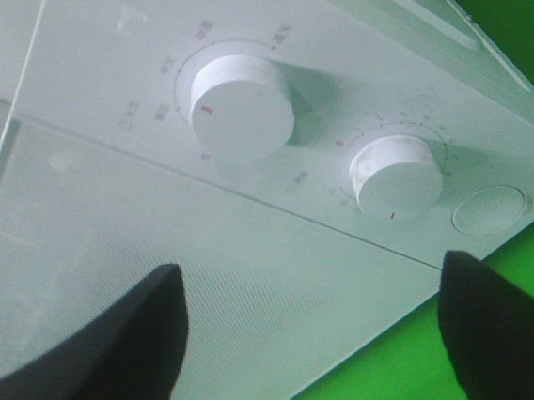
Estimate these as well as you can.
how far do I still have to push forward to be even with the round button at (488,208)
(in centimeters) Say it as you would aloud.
ten centimetres
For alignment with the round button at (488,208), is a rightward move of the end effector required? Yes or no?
yes
